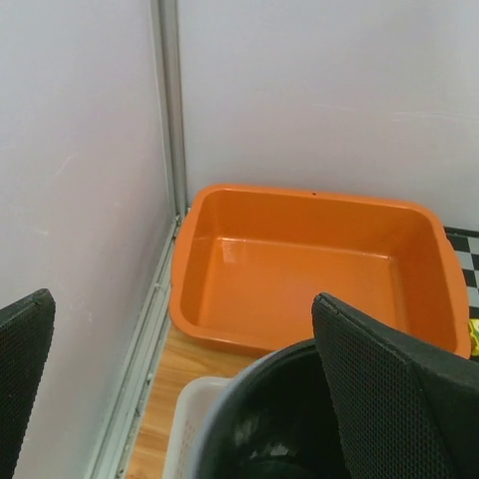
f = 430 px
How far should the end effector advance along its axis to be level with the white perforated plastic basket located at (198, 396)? Approximately 10.5 cm
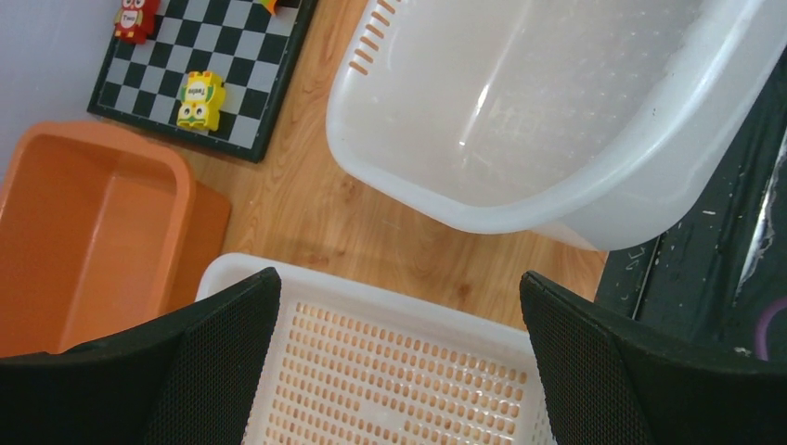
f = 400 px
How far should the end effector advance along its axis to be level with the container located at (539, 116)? Approximately 24.7 cm
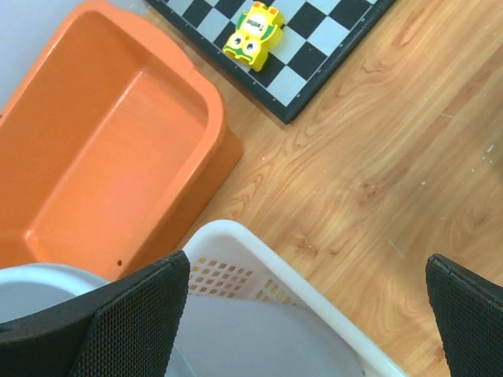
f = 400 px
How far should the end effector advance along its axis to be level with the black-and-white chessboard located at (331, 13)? Approximately 36.9 cm
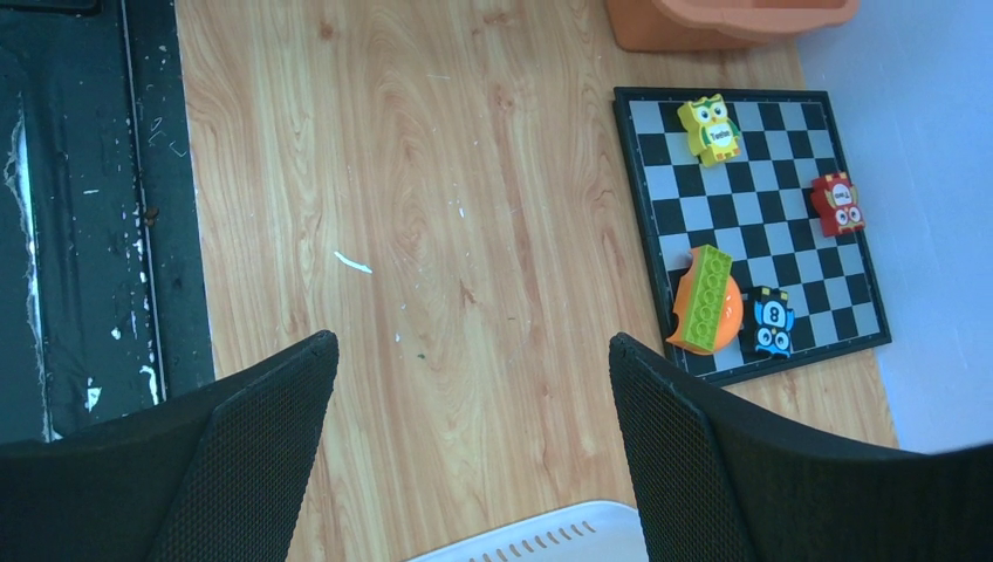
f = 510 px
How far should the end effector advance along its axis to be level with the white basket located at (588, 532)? Approximately 3.1 cm
